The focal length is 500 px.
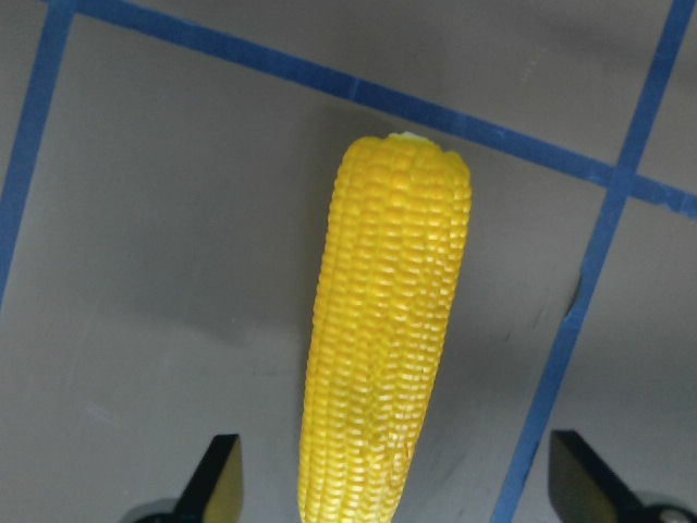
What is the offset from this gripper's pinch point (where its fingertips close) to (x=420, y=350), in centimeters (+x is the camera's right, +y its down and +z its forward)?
(1.2, -2.7, 1.5)

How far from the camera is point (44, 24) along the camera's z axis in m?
0.192

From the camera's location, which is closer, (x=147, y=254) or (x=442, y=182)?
(x=442, y=182)

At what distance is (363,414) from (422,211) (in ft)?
0.239

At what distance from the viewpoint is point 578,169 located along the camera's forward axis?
213mm

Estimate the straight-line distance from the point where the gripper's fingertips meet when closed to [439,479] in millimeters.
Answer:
81

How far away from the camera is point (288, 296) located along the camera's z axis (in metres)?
0.211

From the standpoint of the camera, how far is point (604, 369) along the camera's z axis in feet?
0.738

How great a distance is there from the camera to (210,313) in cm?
21.0

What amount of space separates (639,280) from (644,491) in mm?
100

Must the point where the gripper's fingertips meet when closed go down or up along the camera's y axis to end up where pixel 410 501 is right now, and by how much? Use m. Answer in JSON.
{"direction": "down", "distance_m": 0.050}

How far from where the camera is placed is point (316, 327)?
185mm

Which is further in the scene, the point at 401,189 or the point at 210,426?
the point at 210,426

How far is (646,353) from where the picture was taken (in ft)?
0.740

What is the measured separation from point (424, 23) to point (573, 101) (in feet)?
0.230

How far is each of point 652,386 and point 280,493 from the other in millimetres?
174

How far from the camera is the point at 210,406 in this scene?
0.703 feet

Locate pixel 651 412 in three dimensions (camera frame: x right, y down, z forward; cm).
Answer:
(13.6, 6.9, 22.9)

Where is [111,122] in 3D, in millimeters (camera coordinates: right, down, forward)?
(-95, -54, 198)

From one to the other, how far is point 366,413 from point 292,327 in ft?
0.179

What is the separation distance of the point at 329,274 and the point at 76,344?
0.370ft

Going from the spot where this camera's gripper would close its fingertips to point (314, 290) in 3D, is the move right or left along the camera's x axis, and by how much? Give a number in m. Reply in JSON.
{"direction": "left", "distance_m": 0.028}

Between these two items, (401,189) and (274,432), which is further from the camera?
(274,432)

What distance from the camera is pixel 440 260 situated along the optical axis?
17.4cm

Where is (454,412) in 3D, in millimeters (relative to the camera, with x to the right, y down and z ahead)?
(45, 67, 222)
